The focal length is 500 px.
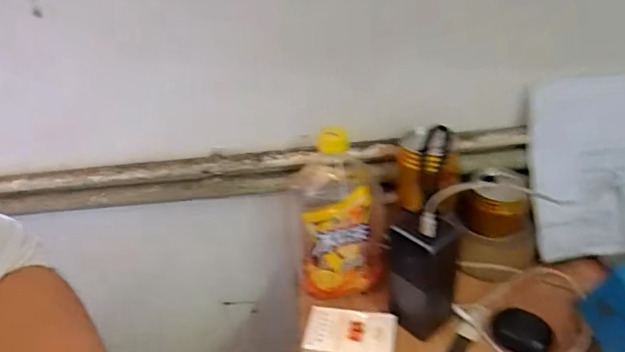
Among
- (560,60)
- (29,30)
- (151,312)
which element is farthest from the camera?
(151,312)

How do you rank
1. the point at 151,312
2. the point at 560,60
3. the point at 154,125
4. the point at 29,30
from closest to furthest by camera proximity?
the point at 29,30
the point at 560,60
the point at 154,125
the point at 151,312

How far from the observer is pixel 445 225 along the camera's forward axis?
494mm

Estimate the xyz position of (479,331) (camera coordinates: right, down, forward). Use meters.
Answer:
(0.180, 0.168, 0.549)

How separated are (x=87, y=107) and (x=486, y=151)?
0.490 meters

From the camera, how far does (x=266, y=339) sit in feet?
2.555

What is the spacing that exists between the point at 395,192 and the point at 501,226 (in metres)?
0.128

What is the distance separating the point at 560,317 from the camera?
546 mm

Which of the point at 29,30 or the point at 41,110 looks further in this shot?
the point at 41,110

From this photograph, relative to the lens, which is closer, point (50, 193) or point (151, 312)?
point (50, 193)

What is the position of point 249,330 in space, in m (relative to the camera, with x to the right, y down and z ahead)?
(-0.097, 0.237, 0.774)

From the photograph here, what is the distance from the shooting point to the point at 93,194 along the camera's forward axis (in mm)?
598

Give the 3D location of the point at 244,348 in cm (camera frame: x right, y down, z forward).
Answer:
(-10.7, 26.8, 78.7)

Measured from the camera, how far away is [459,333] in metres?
0.547

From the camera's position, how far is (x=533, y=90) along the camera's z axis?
0.572m

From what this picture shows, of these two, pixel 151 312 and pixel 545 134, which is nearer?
pixel 545 134

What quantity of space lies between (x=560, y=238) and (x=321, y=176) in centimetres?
29.8

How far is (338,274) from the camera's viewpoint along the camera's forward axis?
567 millimetres

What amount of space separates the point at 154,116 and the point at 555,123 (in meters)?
0.483

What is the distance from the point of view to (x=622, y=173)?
23.43 inches

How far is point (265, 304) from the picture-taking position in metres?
0.750

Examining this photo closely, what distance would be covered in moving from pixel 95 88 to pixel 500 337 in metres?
0.531

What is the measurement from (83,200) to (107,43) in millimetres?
196
